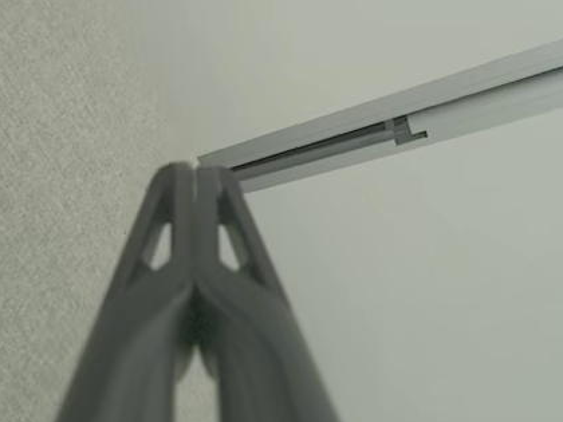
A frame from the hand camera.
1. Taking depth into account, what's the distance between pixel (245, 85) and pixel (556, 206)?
38.5 cm.
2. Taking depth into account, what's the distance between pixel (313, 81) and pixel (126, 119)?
40.8 cm.
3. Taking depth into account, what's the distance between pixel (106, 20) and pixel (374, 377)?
72.0 cm.
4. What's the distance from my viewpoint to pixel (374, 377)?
95.5 cm.
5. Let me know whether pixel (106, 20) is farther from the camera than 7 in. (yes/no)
Yes.
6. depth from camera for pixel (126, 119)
34.3 cm.
